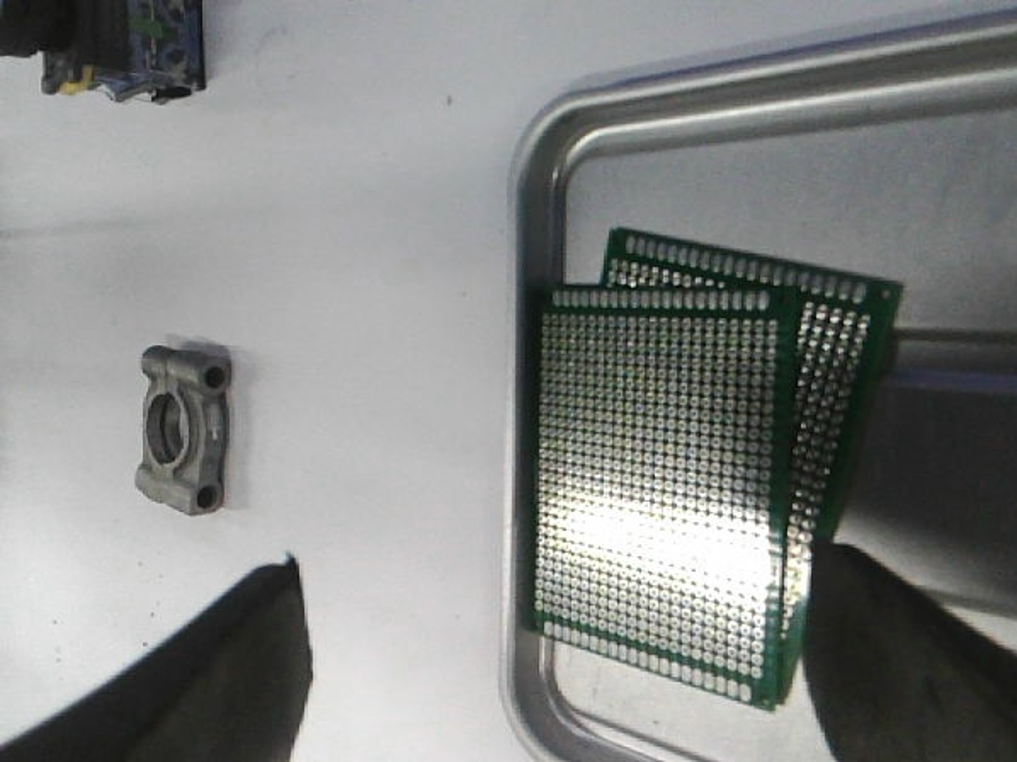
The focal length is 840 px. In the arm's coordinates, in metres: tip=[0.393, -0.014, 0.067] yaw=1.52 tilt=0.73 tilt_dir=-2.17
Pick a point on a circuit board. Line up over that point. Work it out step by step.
Circuit board: at (674, 485)
Going straight down, the gripper lands at: (744, 548)
Offset right in the image: about -0.015 m
Offset up in the image: about 0.011 m
Image right, in the arm's axes = (cos(yaw), sin(yaw)) = (cos(1.52), sin(1.52)) = (0.051, 0.999)
Image up, in the arm's axes = (-sin(yaw), cos(yaw)) = (-0.999, 0.051)
Move = offset right * image right + offset up * image up = -0.015 * (0.051, 0.999) + 0.011 * (-0.999, 0.051) = (-0.012, -0.014) m
Target = tip + move = (0.393, -0.014) + (-0.012, -0.014) = (0.381, -0.028) m
Distance to move = sqrt((-0.012)^2 + (-0.014)^2) = 0.018 m
Lined up before moving (within 0.02 m)? 0.018 < 0.02, so yes
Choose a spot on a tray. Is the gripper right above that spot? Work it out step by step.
Tray: at (715, 92)
Going straight down, the gripper lands at: (744, 548)
Offset right in the image: about -0.001 m
Offset up in the image: about 0.087 m
Image right, in the arm's axes = (cos(yaw), sin(yaw)) = (cos(1.52), sin(1.52)) = (0.051, 0.999)
Image up, in the arm's axes = (-sin(yaw), cos(yaw)) = (-0.999, 0.051)
Move = offset right * image right + offset up * image up = -0.001 * (0.051, 0.999) + 0.087 * (-0.999, 0.051) = (-0.087, 0.003) m
Target = tip + move = (0.393, -0.014) + (-0.087, 0.003) = (0.306, -0.011) m
Distance to move = sqrt((-0.087)^2 + 0.003^2) = 0.087 m
Lined up (within 0.02 m)? 0.087 >= 0.02, so no
